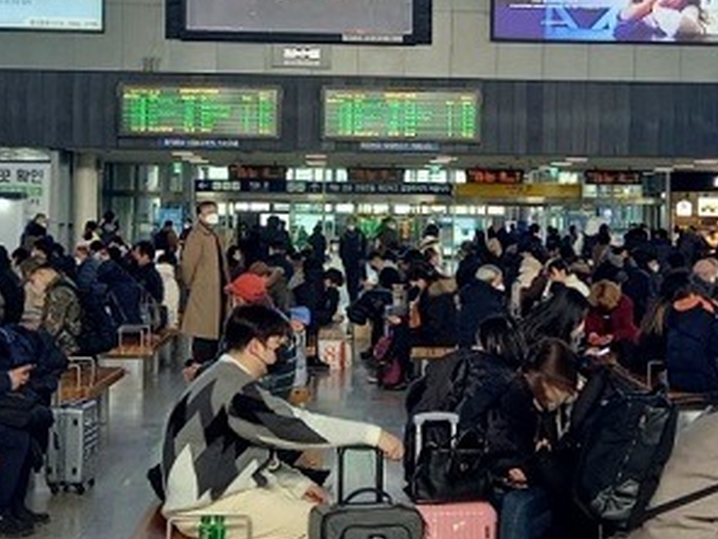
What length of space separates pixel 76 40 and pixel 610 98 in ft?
31.2

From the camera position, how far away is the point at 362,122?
2840cm

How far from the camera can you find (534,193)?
3248 centimetres

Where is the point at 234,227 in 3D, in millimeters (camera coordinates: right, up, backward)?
(-2542, 871, -33148)

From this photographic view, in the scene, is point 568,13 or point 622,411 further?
point 568,13

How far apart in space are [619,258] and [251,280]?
9.18 m

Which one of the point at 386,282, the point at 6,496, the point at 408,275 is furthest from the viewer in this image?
the point at 386,282

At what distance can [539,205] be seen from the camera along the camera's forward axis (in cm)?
3312

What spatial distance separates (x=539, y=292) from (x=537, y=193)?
58.6ft

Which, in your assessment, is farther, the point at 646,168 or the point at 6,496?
the point at 646,168

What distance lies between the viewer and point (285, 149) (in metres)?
28.5

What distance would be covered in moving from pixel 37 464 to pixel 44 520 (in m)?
0.38

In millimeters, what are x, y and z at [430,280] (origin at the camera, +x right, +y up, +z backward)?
(732, -110, -16564)

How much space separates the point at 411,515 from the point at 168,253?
16.2m

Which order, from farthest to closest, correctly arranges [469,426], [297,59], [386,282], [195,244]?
[297,59]
[386,282]
[195,244]
[469,426]

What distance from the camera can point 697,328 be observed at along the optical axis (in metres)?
11.5

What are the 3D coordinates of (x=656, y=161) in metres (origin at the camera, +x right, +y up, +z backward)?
(5.51, 2.00, -29.80)

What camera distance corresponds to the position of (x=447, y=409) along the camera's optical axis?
30.2ft

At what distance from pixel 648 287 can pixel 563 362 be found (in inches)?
375

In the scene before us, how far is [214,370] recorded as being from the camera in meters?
6.44

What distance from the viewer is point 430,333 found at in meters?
16.1

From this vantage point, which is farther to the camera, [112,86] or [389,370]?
[112,86]

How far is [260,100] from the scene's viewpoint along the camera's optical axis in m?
28.3
